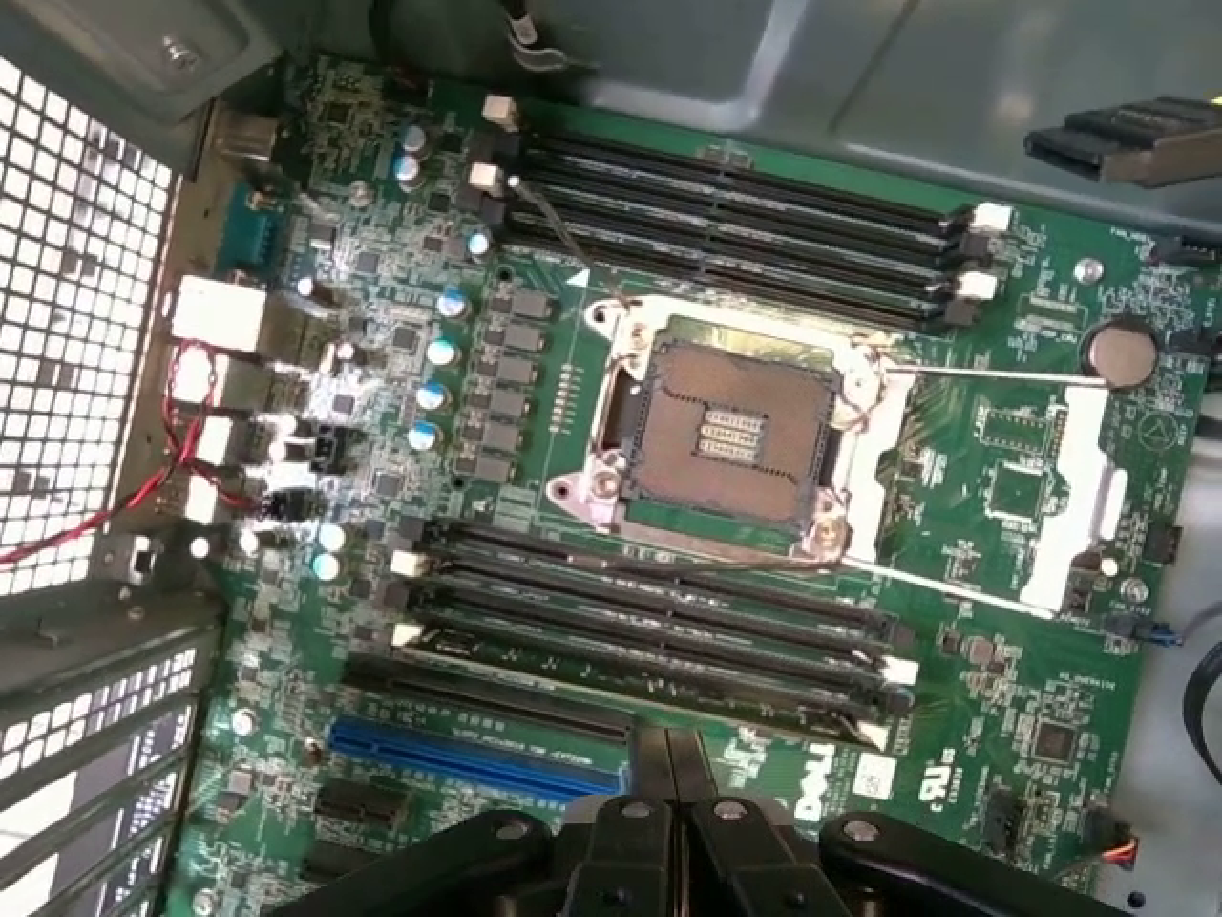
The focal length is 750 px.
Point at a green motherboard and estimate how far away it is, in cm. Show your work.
Location: (944, 667)
Opposite edges: (319, 499), (1140, 648)
Apparent size = √((1140 - 319)² + (648 - 499)²) = 834 px
Physical size ≈ 26.4 cm
Depth = focal length · physical size / apparent size = 750 · 26.4 / 834 = 23.7 cm
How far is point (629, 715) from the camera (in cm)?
23.4
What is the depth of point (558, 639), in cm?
23.6
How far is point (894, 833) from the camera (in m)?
0.10
